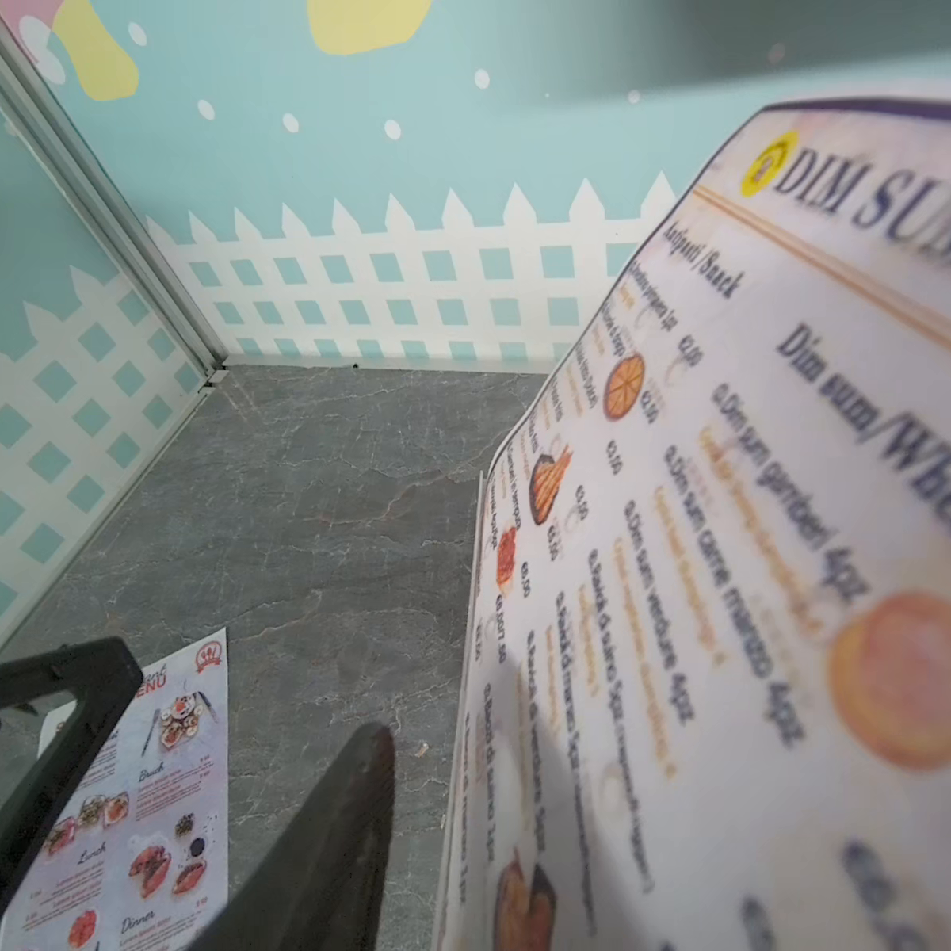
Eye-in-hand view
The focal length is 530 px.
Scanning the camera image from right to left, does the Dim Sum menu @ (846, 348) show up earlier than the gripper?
yes
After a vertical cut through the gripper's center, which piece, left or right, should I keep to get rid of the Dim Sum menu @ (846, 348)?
left
